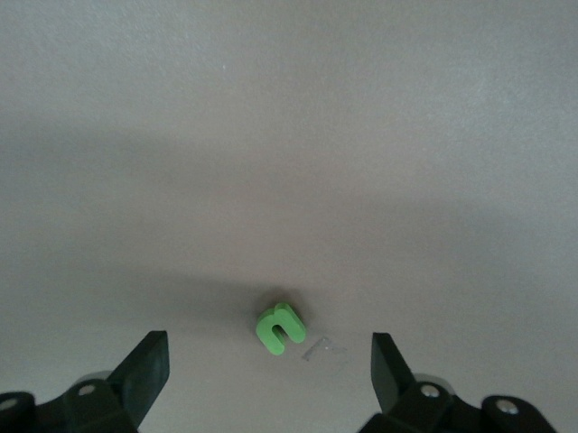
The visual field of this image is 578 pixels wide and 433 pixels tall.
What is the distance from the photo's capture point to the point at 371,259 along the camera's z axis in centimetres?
19.2

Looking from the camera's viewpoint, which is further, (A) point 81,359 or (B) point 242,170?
(A) point 81,359

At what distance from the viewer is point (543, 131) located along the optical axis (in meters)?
0.175

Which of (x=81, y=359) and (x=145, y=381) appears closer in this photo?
(x=145, y=381)

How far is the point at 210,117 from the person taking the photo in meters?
0.174

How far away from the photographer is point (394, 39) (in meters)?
0.165

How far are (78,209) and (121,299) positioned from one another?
5.5 cm

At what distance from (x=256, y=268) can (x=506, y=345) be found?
6.07 inches

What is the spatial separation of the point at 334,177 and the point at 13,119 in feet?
0.537

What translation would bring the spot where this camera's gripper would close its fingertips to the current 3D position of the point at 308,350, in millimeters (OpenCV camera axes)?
(20, 14, 41)

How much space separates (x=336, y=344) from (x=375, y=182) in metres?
0.097

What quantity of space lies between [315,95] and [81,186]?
130 millimetres

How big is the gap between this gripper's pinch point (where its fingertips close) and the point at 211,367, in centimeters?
6.4

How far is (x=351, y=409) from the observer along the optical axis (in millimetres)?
216

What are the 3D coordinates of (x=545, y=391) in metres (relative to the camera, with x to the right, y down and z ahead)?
(0.155, 0.104, 0.212)

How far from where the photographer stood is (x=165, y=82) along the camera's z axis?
17.0 centimetres

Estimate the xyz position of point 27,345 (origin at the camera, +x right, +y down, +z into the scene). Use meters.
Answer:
(-0.156, 0.074, 0.205)

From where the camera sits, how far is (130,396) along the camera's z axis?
0.116 metres

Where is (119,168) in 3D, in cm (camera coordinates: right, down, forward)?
(-8.9, -2.7, 18.0)

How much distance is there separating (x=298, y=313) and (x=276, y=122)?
0.347 ft

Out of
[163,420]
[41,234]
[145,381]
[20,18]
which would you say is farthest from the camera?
[163,420]

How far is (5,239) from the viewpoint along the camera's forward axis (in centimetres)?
18.9

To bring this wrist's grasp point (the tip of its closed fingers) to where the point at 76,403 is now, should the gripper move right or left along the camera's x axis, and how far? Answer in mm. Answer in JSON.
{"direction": "left", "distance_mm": 51}

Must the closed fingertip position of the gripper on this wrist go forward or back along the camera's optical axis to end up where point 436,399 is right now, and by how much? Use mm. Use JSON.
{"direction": "back", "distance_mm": 64}

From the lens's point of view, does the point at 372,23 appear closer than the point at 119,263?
Yes

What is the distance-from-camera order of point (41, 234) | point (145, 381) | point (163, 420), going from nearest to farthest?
point (145, 381) → point (41, 234) → point (163, 420)

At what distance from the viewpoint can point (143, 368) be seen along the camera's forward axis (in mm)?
126
